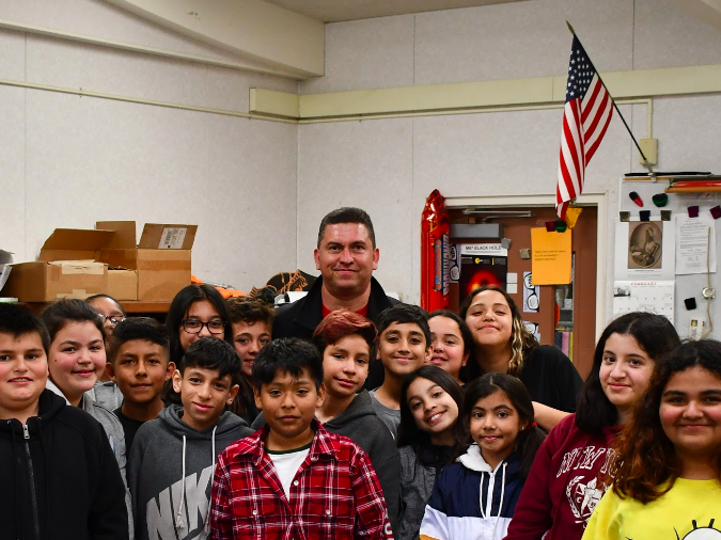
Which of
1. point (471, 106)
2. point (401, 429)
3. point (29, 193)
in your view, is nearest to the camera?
point (401, 429)

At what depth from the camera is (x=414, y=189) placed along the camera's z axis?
6.75 m

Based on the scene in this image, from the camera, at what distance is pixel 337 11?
676 cm

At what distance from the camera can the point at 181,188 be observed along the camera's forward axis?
635 centimetres

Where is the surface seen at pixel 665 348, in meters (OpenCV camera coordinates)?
(0.68, 0.18, 2.11)

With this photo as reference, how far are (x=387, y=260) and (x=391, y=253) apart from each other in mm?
62

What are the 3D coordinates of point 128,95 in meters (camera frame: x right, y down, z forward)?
(-1.48, -1.12, 6.04)

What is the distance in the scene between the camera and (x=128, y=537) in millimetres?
2414

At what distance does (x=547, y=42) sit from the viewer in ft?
20.6

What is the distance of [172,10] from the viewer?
6050mm

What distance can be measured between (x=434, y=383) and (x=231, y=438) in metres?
0.60

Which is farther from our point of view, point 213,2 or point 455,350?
point 213,2

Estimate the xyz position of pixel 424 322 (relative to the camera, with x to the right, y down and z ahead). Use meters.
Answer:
(0.20, 0.17, 2.96)

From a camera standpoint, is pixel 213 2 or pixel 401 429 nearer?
pixel 401 429

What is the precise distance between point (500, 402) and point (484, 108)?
165 inches

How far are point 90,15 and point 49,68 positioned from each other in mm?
430

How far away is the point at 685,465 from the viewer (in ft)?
6.12

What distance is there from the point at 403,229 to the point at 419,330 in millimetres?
3865

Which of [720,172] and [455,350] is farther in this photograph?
[720,172]

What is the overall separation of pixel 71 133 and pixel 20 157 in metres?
0.37

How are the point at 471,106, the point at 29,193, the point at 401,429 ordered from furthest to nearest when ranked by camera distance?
the point at 471,106 > the point at 29,193 > the point at 401,429

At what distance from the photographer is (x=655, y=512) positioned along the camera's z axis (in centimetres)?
183

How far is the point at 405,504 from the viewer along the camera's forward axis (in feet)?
8.82
